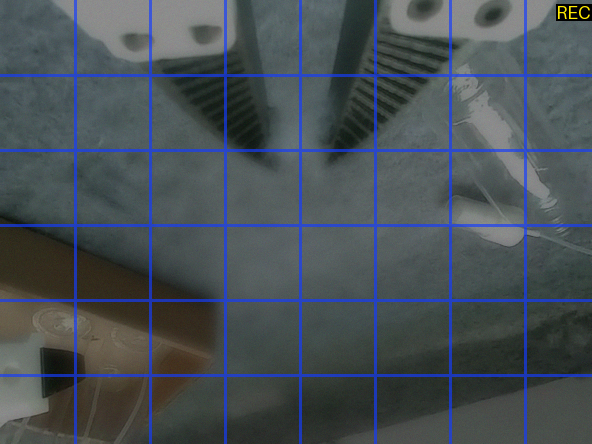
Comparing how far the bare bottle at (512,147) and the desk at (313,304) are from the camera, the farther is the desk.
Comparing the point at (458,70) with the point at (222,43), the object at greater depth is the point at (458,70).
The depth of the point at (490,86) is 7.9in.
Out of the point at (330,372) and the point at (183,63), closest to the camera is the point at (183,63).
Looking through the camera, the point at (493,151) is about 8.8in away.
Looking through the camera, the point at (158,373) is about 12.7in away.
